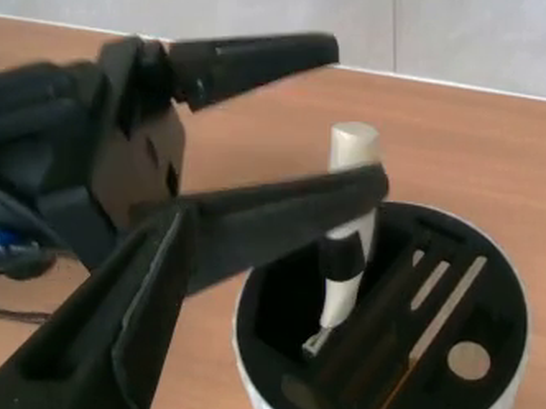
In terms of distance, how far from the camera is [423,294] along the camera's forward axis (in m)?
0.261

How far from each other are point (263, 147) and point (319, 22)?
188 mm

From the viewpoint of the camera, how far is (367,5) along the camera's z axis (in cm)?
68.6

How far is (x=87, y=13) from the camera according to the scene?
96.3 centimetres

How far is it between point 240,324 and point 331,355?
4.9 centimetres

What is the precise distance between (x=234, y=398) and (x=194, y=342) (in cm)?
7.3

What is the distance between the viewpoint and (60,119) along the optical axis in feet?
0.642

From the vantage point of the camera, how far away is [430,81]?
0.714 meters

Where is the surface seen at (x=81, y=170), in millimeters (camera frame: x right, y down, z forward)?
(-58, -10, 178)

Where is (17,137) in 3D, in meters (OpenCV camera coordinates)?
(-0.084, -0.022, 0.197)

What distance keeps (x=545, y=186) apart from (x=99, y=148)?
0.528 metres

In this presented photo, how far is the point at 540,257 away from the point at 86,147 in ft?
1.515

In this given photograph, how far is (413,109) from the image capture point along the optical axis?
0.702 m

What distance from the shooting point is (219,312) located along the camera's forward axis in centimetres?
52.5

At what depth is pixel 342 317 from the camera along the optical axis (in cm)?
26.9

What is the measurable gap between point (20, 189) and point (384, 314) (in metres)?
0.167

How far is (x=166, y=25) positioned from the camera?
888 millimetres

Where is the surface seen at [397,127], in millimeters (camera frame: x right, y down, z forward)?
(162, -100, 689)
